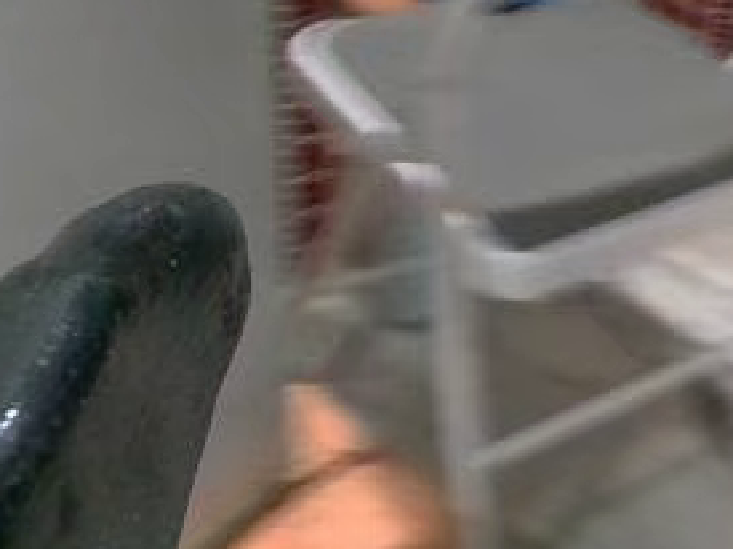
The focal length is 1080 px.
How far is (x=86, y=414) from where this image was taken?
0.069 meters

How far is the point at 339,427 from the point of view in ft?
2.845

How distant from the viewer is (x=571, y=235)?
759 millimetres

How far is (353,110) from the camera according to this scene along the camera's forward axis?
0.853 m

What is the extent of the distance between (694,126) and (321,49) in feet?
1.053

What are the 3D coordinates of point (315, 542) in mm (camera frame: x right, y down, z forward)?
(-34, 189, 800)

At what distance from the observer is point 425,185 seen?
30.10 inches

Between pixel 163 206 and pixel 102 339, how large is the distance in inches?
0.86

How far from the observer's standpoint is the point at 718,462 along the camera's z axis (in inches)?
42.27

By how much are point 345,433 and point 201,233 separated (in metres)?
0.783

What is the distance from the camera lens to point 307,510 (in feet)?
2.687

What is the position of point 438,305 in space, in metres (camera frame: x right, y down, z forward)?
(0.053, 0.022, 0.791)

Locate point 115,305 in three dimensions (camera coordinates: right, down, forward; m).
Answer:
(-0.016, 0.002, 0.075)

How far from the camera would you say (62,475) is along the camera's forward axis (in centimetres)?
6.7

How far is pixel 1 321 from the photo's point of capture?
74 millimetres
